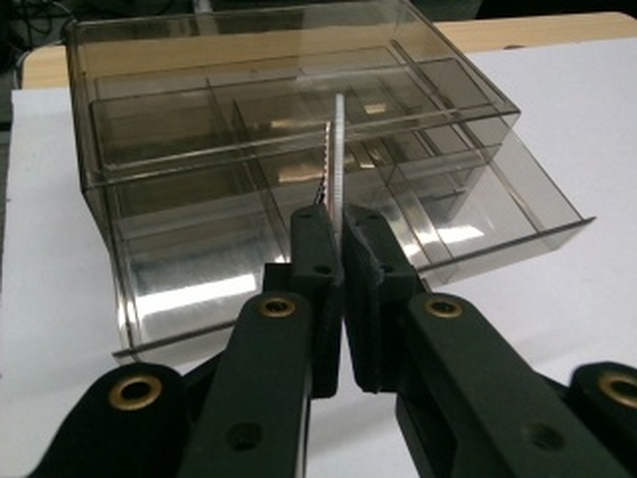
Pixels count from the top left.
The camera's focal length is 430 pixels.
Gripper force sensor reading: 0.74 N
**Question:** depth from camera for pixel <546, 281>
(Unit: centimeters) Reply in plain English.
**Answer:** Close to 31.2 centimeters.

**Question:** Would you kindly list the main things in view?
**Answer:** Clear smoky container, black gripper, thin flat item, white table covering

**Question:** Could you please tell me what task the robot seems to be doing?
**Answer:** Holding a thin item near a container

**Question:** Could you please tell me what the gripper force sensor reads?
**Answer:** 0.74 N

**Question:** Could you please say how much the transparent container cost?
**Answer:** I'm sorry, but the photo can't tell me what the container cost.

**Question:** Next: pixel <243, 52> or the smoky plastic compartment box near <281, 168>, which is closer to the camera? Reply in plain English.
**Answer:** the smoky plastic compartment box near <281, 168>

